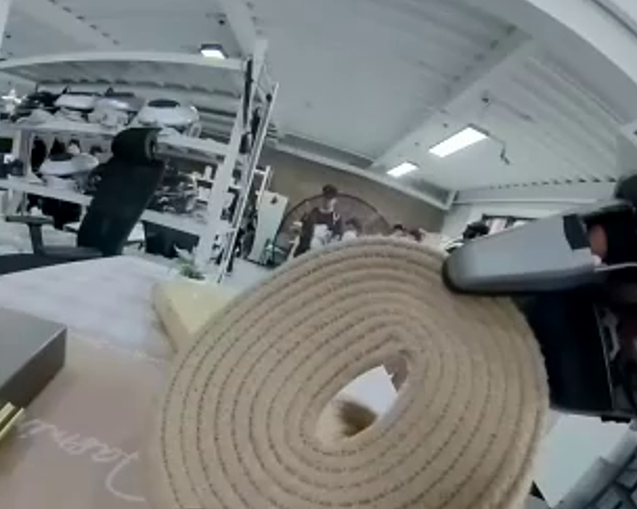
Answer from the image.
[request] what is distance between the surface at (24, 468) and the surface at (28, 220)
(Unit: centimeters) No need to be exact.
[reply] That's roughly 153cm.
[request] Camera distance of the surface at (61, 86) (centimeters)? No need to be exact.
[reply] It's 202cm away.
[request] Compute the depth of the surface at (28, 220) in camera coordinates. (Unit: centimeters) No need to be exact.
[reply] About 110cm from the camera.
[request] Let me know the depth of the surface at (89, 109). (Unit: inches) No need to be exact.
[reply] I'd say 63in.
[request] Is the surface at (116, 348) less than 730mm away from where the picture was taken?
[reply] yes
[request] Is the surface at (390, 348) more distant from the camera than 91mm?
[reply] yes
